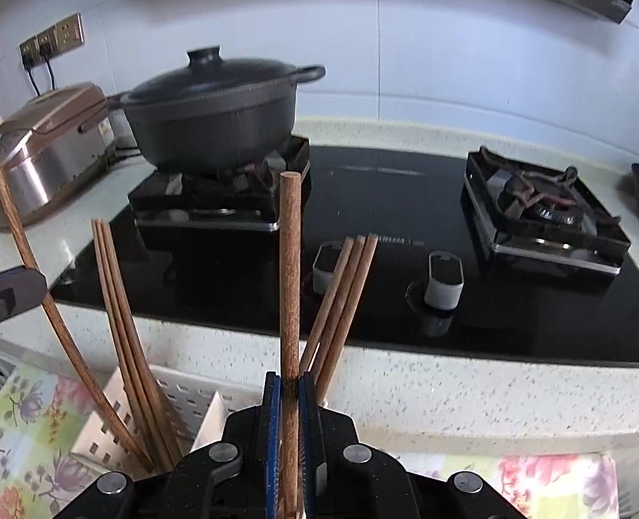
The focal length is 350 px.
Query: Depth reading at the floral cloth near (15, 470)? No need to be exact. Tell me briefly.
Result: The camera is 0.24m from the floral cloth near (15, 470).
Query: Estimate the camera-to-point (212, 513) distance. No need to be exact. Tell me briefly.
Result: I'd estimate 0.06m.
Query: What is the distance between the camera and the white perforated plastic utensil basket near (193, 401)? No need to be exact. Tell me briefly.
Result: Approximately 0.22m.
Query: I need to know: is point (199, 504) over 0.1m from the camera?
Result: No.
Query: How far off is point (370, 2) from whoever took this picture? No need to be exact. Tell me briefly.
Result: Roughly 0.53m from the viewpoint.
